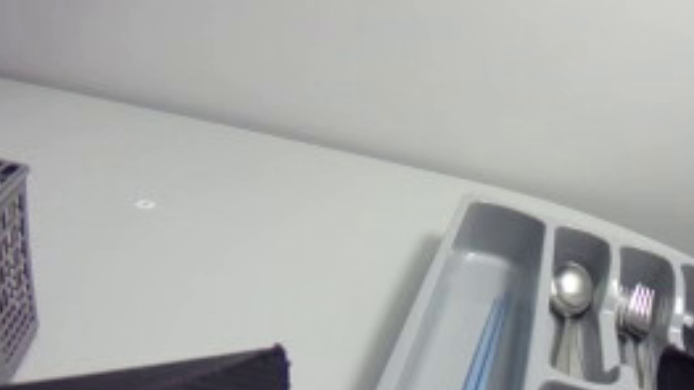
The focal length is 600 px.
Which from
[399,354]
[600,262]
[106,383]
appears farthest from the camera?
[600,262]

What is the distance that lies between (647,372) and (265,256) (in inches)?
13.34

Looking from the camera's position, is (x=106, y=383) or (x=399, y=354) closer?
(x=106, y=383)

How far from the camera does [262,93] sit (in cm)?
80.0

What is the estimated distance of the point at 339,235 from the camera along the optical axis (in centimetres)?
57.6

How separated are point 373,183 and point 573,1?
13.31 inches

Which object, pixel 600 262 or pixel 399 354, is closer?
pixel 399 354

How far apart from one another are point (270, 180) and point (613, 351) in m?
0.402

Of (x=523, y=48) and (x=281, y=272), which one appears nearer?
(x=281, y=272)

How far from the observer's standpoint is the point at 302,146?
2.567ft

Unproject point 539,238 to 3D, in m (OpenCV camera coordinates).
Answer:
(0.178, 0.041, 0.537)

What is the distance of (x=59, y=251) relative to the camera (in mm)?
463

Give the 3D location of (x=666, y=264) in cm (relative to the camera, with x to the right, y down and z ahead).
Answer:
(30.1, 6.7, 51.1)

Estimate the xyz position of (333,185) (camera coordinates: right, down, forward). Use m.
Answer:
(-0.015, -0.010, 0.684)

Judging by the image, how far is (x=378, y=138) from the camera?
0.798 metres

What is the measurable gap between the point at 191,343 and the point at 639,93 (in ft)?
2.065

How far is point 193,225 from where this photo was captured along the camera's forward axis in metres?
0.547

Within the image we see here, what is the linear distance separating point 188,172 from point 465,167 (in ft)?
1.200

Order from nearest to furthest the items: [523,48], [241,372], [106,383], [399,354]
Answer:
[106,383]
[241,372]
[399,354]
[523,48]

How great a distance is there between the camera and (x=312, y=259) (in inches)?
20.72

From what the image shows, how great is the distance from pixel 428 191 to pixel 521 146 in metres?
0.152

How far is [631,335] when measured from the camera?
48.0 centimetres

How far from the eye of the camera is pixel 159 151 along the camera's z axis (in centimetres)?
68.8
